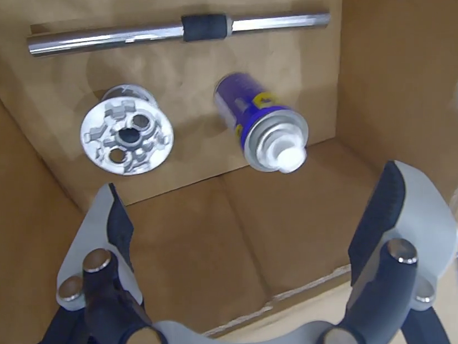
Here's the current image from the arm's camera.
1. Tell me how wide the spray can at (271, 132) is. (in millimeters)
39 mm
